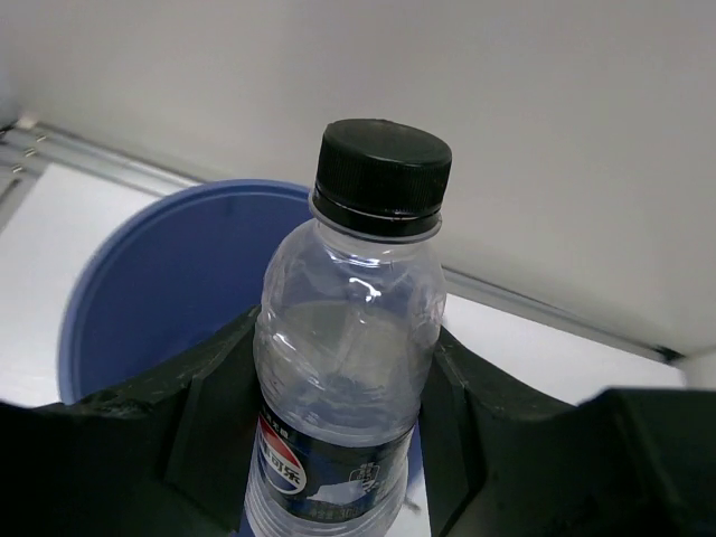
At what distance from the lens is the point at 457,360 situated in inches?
3.89

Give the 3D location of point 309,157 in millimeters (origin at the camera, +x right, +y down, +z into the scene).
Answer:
(-63, -149, 567)

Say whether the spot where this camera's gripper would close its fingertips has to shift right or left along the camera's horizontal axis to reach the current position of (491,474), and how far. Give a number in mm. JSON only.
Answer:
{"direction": "right", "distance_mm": 25}

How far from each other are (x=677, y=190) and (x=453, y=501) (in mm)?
583

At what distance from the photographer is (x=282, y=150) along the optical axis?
1.854 ft

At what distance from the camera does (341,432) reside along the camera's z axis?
113 millimetres

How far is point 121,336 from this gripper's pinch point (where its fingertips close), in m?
0.219

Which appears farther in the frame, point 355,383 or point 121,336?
point 121,336

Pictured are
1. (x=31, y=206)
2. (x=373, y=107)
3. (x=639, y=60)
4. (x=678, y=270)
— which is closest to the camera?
(x=639, y=60)

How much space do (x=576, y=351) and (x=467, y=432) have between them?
0.770 meters

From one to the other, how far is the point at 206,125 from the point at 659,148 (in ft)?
1.732

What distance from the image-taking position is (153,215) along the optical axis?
0.285 m

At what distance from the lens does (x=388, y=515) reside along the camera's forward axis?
5.88 inches

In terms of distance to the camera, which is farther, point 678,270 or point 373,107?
point 678,270

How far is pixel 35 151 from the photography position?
564 millimetres

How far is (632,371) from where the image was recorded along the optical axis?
2.555 ft

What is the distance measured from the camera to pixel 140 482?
0.065m

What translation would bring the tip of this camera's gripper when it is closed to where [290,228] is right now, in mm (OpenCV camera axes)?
(-51, -53, 219)

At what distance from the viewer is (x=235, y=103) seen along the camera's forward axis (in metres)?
0.514

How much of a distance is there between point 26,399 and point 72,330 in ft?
0.939

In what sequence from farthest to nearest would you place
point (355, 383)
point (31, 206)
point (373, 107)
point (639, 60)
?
1. point (31, 206)
2. point (373, 107)
3. point (639, 60)
4. point (355, 383)

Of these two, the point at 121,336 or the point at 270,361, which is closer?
the point at 270,361

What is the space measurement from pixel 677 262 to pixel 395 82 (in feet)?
1.612

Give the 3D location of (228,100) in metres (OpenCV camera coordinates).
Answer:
(-0.151, -0.201, 0.511)

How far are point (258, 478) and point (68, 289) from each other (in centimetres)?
47.0

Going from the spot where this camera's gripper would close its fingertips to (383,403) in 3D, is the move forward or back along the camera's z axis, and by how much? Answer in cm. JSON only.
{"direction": "back", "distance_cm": 3.6}

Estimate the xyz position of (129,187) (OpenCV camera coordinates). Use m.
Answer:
(-0.307, -0.114, 0.586)
